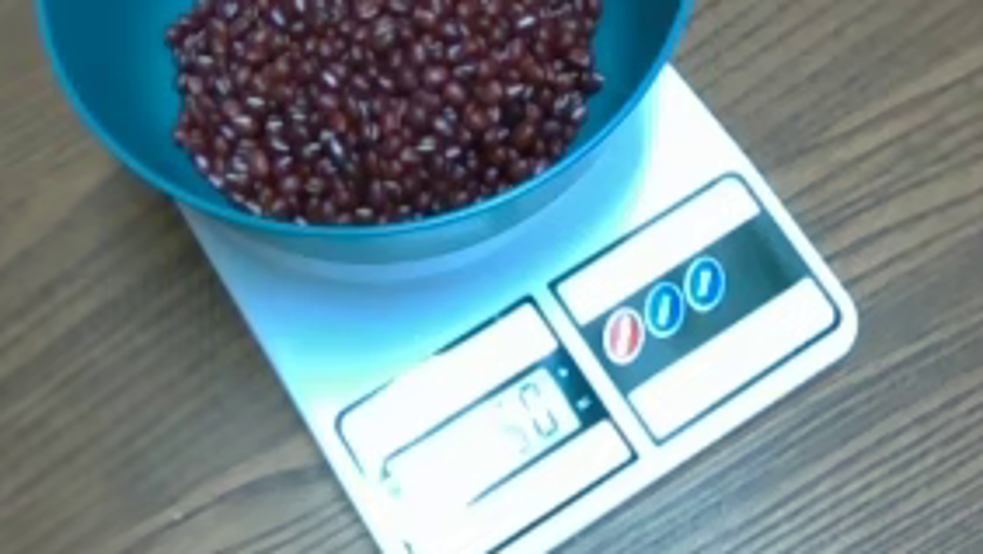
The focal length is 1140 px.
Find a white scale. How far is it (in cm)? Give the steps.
Pixel: (517, 374)
Edges: (307, 421), (743, 160)
Size in pixels = √((743 − 307)² + (421 − 160)²) = 508 px
True size ≈ 15.1 cm
Distance from the camera = focal length × true size / size in pixels = 1140 × 15.1 / 508 = 33.9 cm
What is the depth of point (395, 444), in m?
0.318
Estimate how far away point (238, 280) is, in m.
0.337
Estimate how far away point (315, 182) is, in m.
0.309
